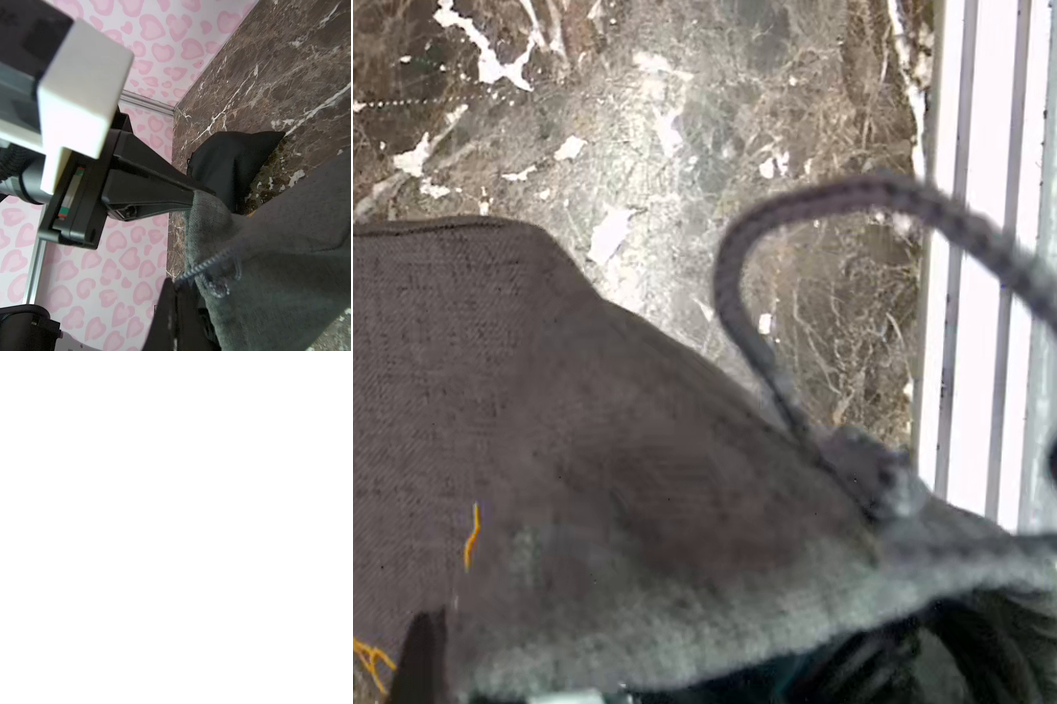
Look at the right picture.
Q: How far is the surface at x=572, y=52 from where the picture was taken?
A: approx. 28.0 centimetres
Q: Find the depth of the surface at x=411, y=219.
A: approx. 25.1 centimetres
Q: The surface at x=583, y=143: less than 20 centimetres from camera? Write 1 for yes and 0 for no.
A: 0
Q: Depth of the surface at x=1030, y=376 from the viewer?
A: approx. 42.1 centimetres
